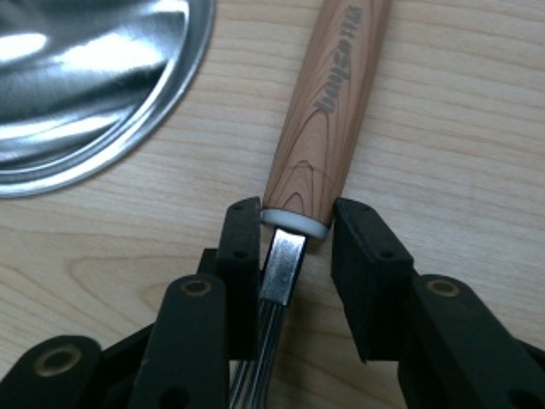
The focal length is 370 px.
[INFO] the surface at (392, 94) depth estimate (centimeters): 12.7
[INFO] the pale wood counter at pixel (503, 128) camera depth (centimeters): 12.1
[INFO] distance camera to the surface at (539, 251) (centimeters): 11.3
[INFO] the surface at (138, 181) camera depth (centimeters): 12.8
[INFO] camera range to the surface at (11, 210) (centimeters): 13.0
